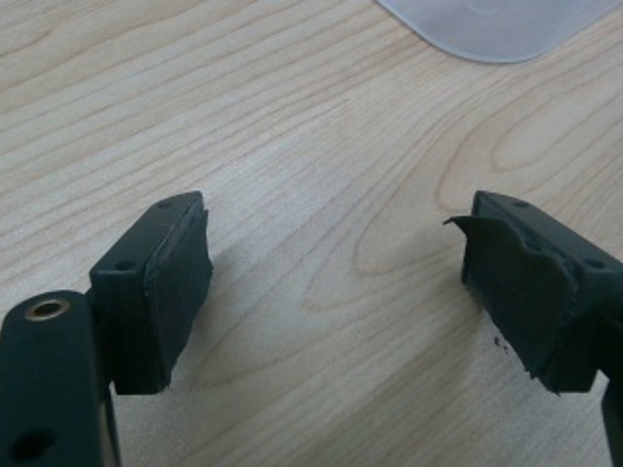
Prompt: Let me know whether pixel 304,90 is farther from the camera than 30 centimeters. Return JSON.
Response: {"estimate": false}

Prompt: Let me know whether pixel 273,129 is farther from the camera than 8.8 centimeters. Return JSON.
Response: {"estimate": true}

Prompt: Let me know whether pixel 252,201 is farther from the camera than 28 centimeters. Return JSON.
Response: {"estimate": false}

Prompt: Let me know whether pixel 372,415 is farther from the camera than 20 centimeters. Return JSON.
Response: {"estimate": false}

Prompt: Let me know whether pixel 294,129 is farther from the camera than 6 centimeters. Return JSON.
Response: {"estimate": true}

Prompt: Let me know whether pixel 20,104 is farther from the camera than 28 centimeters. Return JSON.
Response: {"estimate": false}

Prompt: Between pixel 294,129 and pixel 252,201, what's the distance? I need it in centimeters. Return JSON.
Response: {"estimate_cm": 2.7}

